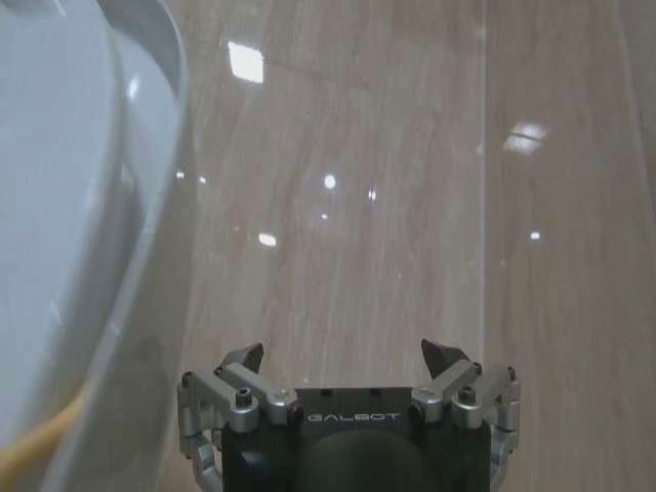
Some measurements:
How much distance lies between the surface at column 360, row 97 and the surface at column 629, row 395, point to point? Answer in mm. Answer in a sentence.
The actual distance between the surface at column 360, row 97 and the surface at column 629, row 395 is close to 545 mm.

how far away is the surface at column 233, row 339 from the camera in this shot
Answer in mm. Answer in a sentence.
The camera sees the surface at column 233, row 339 at a depth of 522 mm.

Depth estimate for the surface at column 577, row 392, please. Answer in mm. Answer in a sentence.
The surface at column 577, row 392 has a depth from the camera of 341 mm.

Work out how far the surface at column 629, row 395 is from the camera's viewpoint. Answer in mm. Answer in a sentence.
The z-distance from the camera to the surface at column 629, row 395 is 287 mm.

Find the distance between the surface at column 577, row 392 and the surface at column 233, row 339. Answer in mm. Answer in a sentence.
Measured in 3D, the distance from the surface at column 577, row 392 to the surface at column 233, row 339 is 449 mm.

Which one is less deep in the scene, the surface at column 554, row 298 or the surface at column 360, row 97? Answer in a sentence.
Between the surface at column 360, row 97 and the surface at column 554, row 298, the nearer to the camera turns out to be the surface at column 554, row 298.

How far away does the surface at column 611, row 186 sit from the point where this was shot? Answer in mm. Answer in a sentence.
The z-distance from the camera to the surface at column 611, row 186 is 339 mm.

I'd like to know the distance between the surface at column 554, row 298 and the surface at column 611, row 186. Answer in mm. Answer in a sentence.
Measured in 3D, the distance from the surface at column 554, row 298 to the surface at column 611, row 186 is 112 mm.

